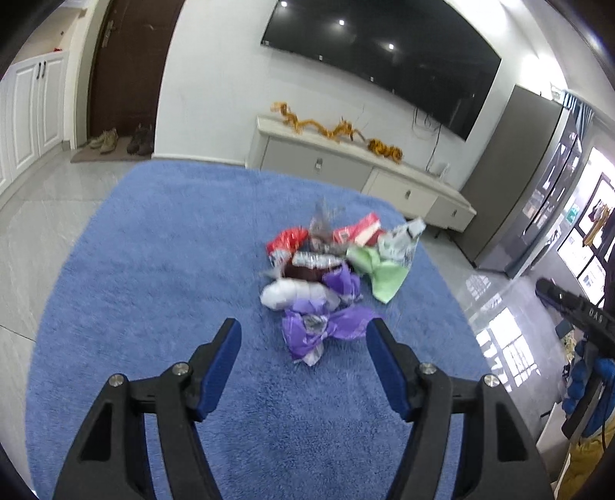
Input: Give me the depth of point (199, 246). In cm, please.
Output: About 26.2 centimetres.
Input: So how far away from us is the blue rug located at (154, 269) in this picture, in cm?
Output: About 21.8 centimetres.
